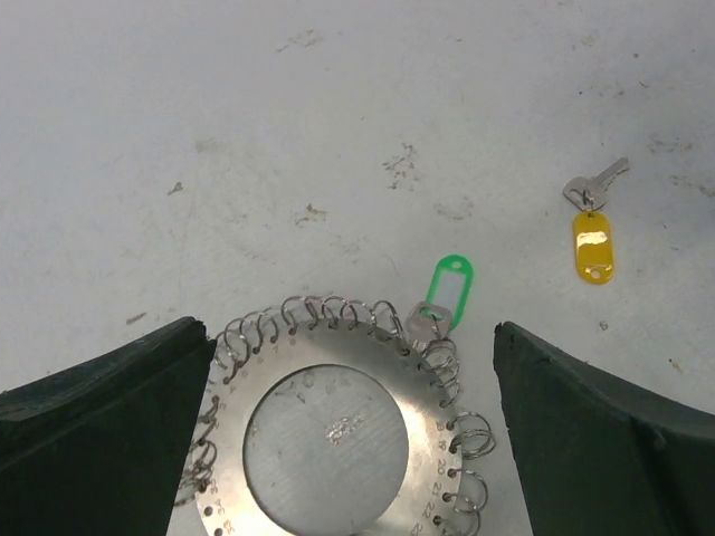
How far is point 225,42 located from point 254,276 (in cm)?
20.7

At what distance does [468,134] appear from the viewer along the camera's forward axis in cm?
33.4

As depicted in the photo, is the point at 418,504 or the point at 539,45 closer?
the point at 418,504

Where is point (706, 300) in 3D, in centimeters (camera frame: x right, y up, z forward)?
(20.3, -1.9, 27.5)

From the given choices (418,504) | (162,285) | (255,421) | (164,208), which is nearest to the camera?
(418,504)

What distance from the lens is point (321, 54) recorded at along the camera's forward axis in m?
0.37

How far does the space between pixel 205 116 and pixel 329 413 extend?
0.756ft

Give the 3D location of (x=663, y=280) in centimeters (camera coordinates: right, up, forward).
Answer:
(18.1, -0.8, 28.1)

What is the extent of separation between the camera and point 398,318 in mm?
281

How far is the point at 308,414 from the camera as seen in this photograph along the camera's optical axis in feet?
0.86

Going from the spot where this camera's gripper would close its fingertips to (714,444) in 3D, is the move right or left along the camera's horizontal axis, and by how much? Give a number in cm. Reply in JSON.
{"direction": "right", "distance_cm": 4.5}

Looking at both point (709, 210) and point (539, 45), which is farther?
point (539, 45)

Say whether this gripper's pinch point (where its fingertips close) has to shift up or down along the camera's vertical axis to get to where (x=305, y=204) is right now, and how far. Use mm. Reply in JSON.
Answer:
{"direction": "up", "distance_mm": 60}

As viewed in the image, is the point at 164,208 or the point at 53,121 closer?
the point at 164,208

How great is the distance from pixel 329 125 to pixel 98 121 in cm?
17.0

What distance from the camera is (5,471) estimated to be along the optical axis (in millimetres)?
68

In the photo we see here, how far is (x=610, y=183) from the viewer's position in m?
0.31

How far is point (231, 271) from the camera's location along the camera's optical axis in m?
0.30

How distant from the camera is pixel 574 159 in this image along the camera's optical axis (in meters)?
0.32

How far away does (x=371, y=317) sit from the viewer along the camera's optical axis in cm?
28.2

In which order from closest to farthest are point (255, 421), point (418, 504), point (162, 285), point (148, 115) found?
point (418, 504) < point (255, 421) < point (162, 285) < point (148, 115)

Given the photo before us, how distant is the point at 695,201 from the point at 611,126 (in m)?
0.07

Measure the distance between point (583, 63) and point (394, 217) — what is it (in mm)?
194

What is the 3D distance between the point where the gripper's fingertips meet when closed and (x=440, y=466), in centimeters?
13.6

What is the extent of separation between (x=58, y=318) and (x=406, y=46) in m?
0.31

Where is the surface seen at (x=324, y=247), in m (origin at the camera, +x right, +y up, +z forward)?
(-0.020, 0.013, 0.303)

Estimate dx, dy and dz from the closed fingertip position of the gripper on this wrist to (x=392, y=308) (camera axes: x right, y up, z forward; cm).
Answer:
(2.3, -0.5, 13.4)
